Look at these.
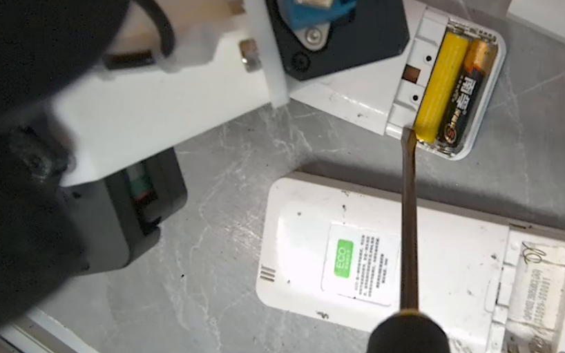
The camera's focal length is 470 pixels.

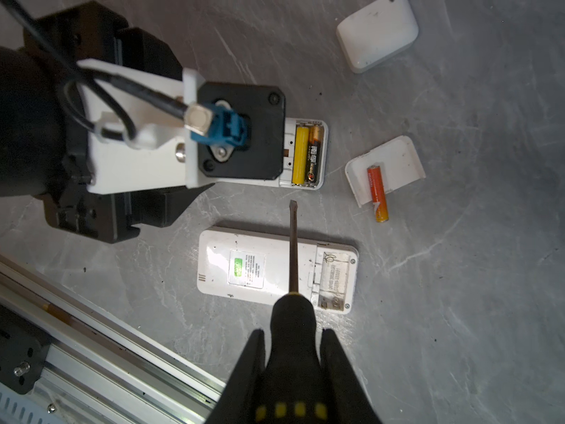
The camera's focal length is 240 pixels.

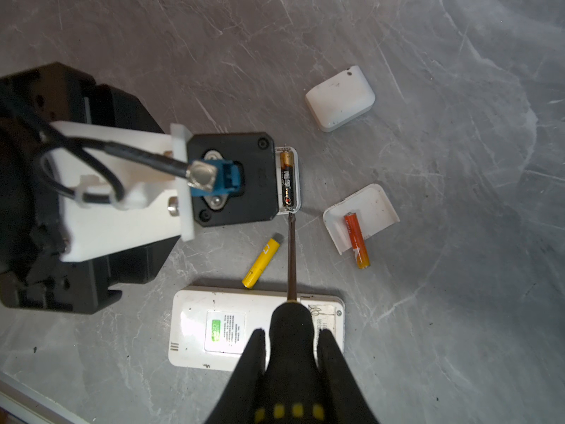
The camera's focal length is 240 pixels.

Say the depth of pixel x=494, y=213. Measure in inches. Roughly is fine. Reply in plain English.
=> The camera is 8 inches from pixel x=494, y=213.
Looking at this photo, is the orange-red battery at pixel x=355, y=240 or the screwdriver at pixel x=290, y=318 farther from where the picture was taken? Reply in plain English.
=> Looks like the orange-red battery.
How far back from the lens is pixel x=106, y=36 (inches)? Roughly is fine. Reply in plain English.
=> Depth: 10 inches.
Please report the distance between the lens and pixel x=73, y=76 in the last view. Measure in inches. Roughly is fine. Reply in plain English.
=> Close to 4 inches.
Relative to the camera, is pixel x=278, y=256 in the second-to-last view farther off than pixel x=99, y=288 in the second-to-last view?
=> No.
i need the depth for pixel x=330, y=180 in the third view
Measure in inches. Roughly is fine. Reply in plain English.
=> Depth: 8 inches.
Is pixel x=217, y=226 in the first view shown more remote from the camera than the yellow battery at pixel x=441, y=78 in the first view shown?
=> Yes.
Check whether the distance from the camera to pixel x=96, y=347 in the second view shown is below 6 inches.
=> No.
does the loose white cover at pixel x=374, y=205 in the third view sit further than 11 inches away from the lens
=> No.
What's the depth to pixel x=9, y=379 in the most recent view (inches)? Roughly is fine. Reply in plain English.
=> I'd say 9 inches.
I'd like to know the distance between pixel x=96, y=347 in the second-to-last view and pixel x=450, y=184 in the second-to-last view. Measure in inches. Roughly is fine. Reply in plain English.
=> Somewhere around 15 inches.
